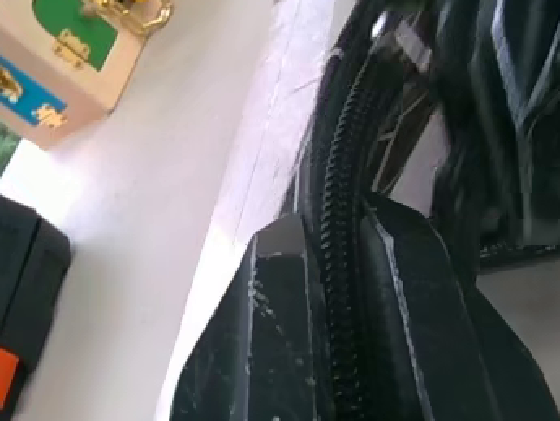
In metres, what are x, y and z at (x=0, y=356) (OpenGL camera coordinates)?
(-0.138, -0.073, -0.315)

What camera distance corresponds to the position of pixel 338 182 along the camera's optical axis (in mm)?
81

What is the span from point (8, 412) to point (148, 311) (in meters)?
0.094

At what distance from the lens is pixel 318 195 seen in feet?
0.265

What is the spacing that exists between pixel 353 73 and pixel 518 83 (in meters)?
0.023

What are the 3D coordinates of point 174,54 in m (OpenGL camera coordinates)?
(-0.075, 0.111, -0.454)

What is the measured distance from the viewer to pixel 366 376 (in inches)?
2.71

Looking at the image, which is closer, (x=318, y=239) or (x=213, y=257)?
(x=318, y=239)

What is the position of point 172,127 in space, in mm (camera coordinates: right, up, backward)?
(-66, 51, -392)

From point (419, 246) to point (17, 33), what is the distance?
0.426 m

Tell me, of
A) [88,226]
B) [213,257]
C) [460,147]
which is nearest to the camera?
[460,147]

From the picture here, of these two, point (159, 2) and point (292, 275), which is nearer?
point (292, 275)

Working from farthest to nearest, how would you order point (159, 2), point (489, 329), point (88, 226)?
point (159, 2) > point (88, 226) > point (489, 329)

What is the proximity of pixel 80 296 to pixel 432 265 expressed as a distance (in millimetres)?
319

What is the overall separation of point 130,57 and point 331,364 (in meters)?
0.451

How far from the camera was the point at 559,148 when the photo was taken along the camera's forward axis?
8.3 centimetres

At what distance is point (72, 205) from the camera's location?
434 mm

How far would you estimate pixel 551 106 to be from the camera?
0.265ft

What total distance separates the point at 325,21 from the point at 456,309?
11.33 inches

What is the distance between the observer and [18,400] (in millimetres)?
339

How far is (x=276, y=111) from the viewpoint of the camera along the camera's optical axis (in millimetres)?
318

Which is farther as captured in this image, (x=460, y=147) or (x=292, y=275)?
(x=460, y=147)

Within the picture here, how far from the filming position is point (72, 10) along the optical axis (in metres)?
0.453
